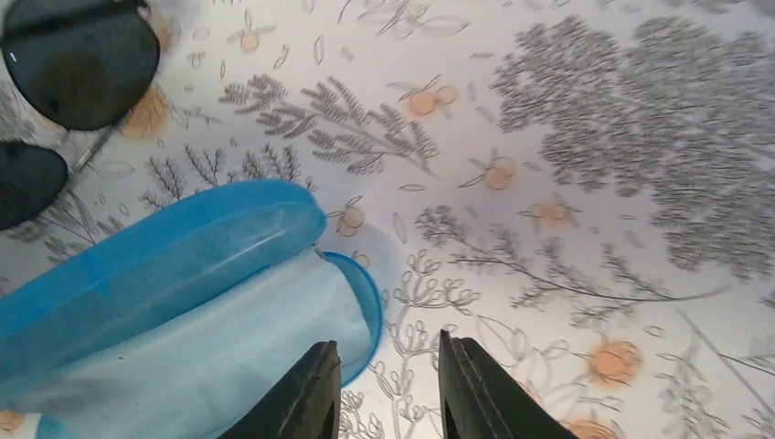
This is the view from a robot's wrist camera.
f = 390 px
The blue case at (170, 246) remains still. In the picture, must the light blue cloth at (168, 386) travel down or up to get to it?
(A) up (B) down
Answer: A
If the robot picked up the light blue cloth at (168, 386), which horizontal direction would it need to carry it to reach the floral table cover at (525, 141)?
(A) right (B) left
Answer: A
The floral table cover at (525, 141) won't move. To reach it, does the blue case at (170, 246) go up or down in the image?
(A) down (B) up
Answer: B
In terms of horizontal position, is the gripper to the right of the blue case at (170, 246)?
(A) No (B) Yes
Answer: B
relative to the camera, is the blue case at (170, 246) farther or closer than the light blue cloth at (168, 386)?
(A) farther (B) closer
Answer: B
